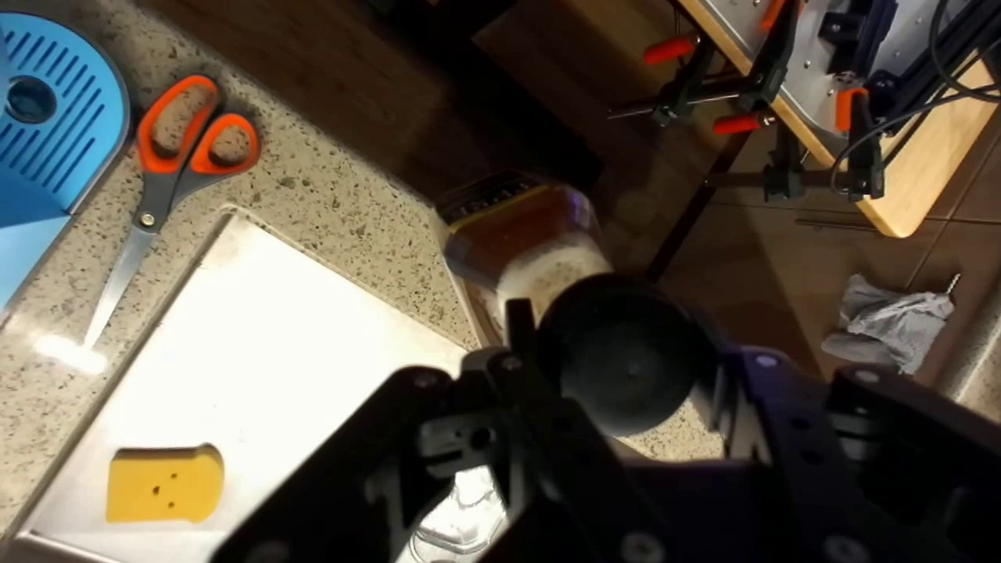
[request] i need the depth for the yellow sponge
(in cm) Round it. Write numbers in words.
[reply] Fifty-seven centimetres.
[request] how wide would u say the yellow sponge is
(in cm) Round it. Write numbers in words.
[reply] Seven centimetres.
